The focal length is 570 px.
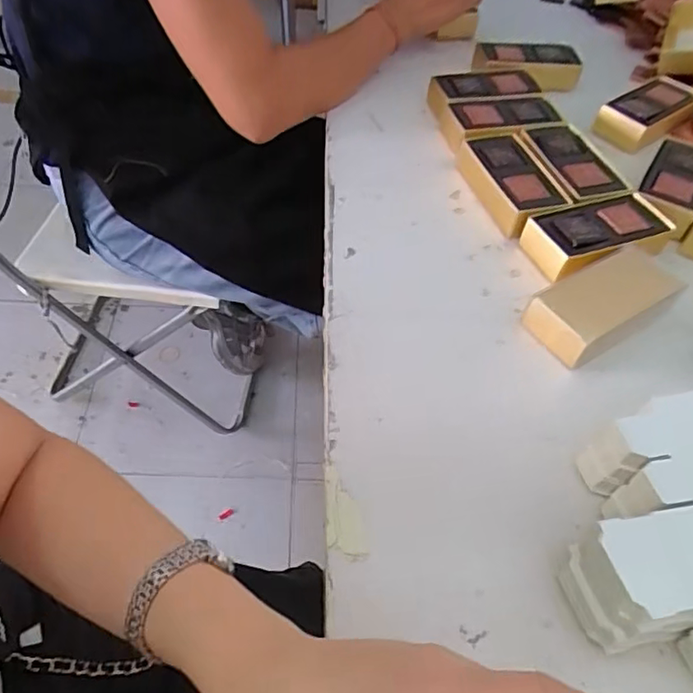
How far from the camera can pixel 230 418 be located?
3.983 feet

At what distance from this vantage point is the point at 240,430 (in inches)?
46.42

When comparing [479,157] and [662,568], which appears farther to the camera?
[479,157]

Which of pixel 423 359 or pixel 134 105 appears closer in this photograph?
pixel 423 359

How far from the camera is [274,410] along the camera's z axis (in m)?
1.21

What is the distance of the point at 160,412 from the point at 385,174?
823 millimetres

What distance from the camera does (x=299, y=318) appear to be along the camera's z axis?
0.93m

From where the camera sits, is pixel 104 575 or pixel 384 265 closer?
pixel 104 575

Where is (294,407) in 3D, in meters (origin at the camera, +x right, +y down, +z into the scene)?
(-0.114, 0.132, 1.214)

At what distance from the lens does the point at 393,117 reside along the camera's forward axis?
2.106 ft

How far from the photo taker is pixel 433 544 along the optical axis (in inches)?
14.07

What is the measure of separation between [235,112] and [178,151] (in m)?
0.21

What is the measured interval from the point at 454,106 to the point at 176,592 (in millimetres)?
550

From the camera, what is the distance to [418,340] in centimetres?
45.9

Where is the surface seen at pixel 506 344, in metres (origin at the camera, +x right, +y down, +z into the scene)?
(0.126, -0.001, 0.464)

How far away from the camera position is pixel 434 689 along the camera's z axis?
20.9 centimetres

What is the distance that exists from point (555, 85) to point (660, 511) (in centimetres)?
54.3

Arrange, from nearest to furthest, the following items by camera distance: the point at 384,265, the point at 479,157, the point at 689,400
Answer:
the point at 689,400
the point at 384,265
the point at 479,157

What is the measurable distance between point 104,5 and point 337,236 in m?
0.38

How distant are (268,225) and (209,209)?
0.09 m

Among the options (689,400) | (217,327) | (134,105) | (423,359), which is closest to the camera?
(689,400)

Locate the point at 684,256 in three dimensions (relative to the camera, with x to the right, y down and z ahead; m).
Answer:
(0.300, -0.080, 0.538)

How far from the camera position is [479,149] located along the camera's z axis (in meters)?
0.58
